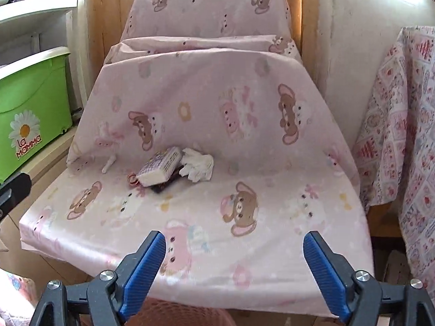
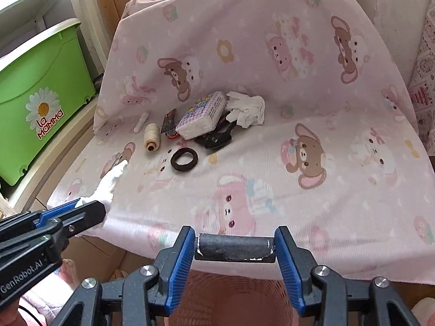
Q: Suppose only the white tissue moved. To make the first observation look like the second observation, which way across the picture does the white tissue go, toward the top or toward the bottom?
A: toward the top
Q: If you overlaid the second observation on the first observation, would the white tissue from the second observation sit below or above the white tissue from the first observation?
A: above
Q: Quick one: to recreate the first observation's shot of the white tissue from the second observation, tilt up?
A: yes
